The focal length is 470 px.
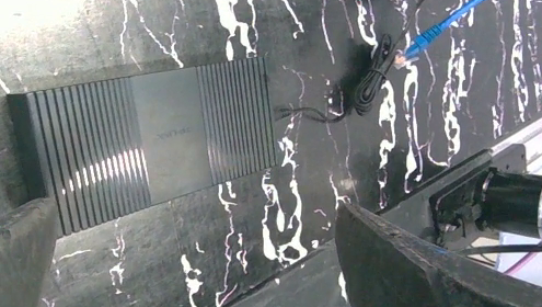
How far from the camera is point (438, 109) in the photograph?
1.537 feet

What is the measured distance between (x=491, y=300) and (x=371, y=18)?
1.105ft

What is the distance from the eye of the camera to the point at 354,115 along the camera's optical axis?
38.2 cm

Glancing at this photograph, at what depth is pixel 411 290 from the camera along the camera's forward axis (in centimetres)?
10.2

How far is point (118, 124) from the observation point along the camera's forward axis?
8.49 inches

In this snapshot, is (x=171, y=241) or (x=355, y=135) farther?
(x=355, y=135)

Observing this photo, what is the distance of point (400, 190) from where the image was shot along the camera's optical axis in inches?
17.09

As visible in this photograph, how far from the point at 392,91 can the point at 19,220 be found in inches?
13.80

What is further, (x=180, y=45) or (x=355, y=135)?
(x=355, y=135)

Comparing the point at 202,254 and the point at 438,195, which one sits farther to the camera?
the point at 438,195

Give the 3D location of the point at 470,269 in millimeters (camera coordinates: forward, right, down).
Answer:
(98, 38, 22)

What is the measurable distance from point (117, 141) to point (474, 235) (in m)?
0.42

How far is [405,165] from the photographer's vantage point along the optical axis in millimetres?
436

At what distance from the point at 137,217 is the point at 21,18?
11.8 centimetres

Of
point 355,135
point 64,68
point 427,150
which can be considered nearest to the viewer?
point 64,68

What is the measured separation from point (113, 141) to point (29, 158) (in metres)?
0.04

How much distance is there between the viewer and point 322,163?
1.177 ft

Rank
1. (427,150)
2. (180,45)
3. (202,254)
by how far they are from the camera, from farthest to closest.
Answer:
(427,150) > (202,254) > (180,45)

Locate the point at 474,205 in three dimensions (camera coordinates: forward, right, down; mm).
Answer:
(512, 203, 53)

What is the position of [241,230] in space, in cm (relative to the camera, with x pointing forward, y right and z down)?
(30.9, -2.0, 5.0)

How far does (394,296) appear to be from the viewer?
11.1cm

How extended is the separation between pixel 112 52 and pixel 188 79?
0.04 m

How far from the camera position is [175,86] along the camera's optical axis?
23.5 cm
